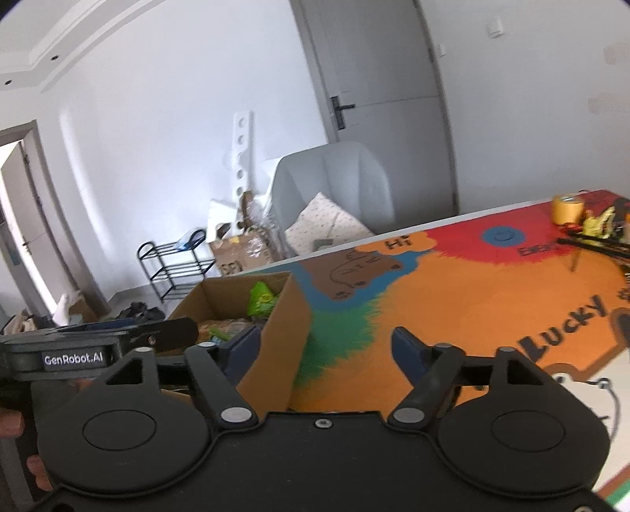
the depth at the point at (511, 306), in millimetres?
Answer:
349 mm
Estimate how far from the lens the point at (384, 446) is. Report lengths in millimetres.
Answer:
48 mm
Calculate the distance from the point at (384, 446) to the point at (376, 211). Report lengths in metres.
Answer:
1.130 m
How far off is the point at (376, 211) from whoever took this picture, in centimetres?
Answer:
113.7 cm
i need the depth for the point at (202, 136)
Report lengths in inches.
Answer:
71.7 in
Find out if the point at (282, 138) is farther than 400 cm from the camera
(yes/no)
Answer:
no
